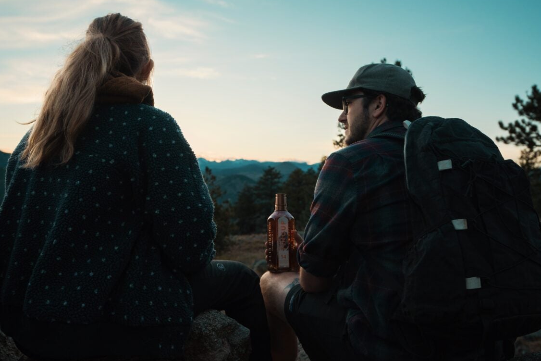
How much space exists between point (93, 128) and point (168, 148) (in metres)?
0.36

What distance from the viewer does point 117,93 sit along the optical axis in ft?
6.69

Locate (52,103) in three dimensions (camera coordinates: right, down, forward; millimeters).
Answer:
(-983, -346, 2038)

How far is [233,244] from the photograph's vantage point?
16.2m

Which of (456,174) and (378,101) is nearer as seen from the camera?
(456,174)

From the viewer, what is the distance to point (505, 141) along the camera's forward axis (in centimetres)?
1570

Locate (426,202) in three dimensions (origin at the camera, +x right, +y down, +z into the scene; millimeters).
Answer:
(638, 90, 1838)

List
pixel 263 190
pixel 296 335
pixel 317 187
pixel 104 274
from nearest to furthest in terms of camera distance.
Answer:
pixel 104 274, pixel 317 187, pixel 296 335, pixel 263 190

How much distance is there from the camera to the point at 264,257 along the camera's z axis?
15.1 m

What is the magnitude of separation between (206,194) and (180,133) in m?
0.30

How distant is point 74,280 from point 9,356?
3.57ft

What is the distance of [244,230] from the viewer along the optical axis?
30.4 metres

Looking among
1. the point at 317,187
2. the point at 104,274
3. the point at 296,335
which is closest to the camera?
the point at 104,274

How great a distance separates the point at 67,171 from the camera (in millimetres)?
1942

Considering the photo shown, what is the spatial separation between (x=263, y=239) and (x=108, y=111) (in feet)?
62.0

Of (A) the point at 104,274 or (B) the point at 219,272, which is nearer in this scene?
(A) the point at 104,274

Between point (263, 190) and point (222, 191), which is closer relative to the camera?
point (222, 191)

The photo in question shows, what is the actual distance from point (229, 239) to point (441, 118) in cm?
1360

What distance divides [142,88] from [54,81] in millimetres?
437

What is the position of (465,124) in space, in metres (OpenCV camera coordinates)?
(0.91, -0.26, 2.11)

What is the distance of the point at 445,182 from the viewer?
6.06 feet

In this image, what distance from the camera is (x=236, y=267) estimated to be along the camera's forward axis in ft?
7.99

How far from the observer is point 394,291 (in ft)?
6.32
